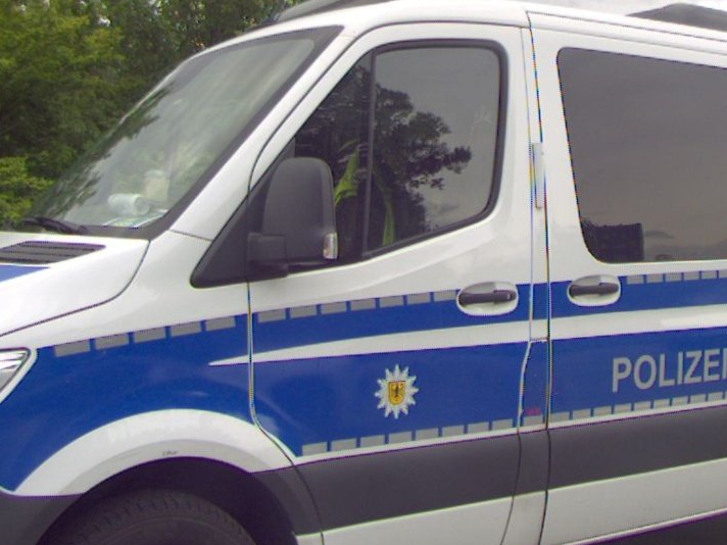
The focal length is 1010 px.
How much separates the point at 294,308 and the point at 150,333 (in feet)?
1.48

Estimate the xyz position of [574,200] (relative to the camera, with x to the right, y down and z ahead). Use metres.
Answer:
(0.78, -0.25, 3.65)

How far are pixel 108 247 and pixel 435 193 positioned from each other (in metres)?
1.45

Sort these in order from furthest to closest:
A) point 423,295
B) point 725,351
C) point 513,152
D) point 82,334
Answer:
point 725,351
point 513,152
point 423,295
point 82,334

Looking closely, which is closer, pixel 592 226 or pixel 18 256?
pixel 18 256

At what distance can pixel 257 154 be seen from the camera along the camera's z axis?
501 centimetres

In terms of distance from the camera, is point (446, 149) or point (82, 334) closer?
point (82, 334)

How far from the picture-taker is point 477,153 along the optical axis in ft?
12.1

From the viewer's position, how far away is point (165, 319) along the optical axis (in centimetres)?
281

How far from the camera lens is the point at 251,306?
117 inches

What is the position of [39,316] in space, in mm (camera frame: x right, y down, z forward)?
(-858, 111, 2708)

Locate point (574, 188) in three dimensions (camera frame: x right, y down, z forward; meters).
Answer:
(0.78, -0.30, 3.66)

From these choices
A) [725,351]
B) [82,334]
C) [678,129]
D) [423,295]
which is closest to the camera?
[82,334]

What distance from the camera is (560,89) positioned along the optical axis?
11.9ft

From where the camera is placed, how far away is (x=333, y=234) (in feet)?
16.2

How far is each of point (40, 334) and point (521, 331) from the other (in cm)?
162

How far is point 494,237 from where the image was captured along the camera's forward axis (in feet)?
11.3

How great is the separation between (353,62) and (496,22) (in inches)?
27.4

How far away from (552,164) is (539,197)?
0.14 m

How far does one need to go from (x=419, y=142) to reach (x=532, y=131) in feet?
1.56

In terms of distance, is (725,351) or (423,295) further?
(725,351)

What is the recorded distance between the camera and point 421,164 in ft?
12.2

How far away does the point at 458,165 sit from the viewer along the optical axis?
146 inches
